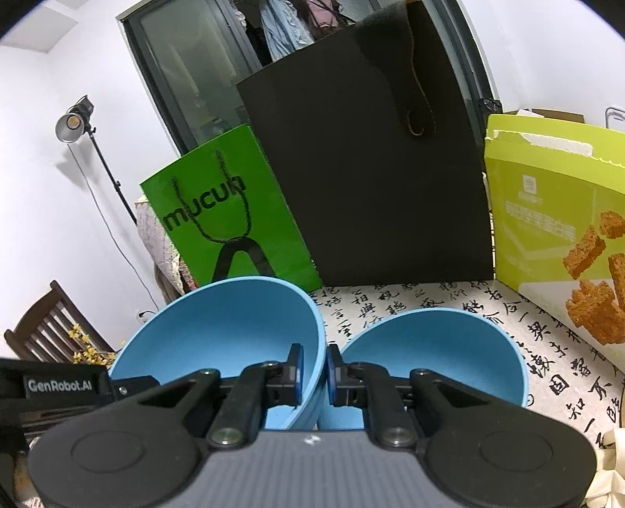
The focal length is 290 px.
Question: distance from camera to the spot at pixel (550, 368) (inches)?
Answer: 7.8

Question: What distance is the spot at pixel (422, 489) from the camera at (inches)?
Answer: 1.5

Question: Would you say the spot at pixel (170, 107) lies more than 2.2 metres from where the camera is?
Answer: nope

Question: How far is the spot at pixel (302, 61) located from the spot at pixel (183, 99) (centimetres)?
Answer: 175.9

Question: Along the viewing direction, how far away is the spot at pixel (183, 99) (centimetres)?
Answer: 148.7

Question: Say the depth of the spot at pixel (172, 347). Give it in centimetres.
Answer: 19.4

